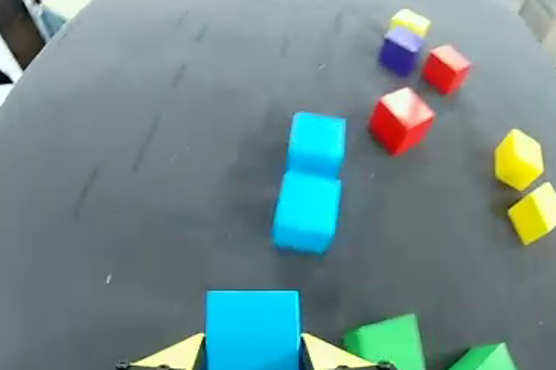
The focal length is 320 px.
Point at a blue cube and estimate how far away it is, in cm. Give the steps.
Position in the image: (253, 328)
Endpoints: (206, 337), (299, 337)
Apparent span = 299 - 206 = 93 px
Physical span ≈ 3.0 cm
Distance from the camera = focal length · physical span / apparent span = 320 · 3.0 / 93 = 10.3 cm
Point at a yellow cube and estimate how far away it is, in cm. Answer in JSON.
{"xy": [527, 216], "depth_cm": 16.4}
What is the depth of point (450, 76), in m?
0.215
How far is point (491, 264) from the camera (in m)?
0.169
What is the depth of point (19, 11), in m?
1.128
